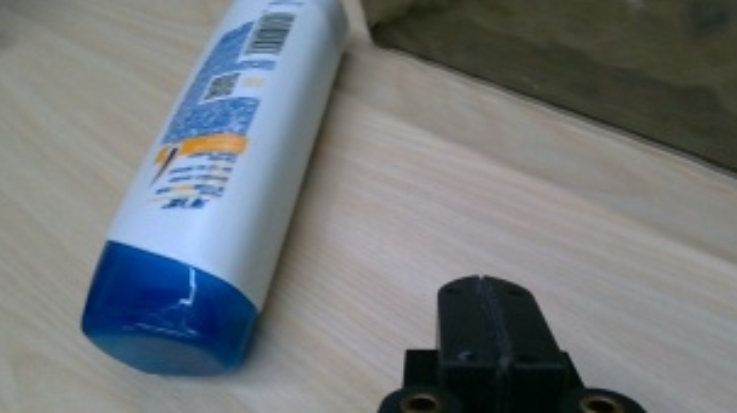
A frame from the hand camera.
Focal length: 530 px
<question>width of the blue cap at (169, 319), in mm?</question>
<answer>45</answer>
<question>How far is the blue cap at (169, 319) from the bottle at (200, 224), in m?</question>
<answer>0.030</answer>
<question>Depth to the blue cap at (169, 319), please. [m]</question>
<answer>0.142</answer>
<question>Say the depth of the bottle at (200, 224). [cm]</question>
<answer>15.4</answer>
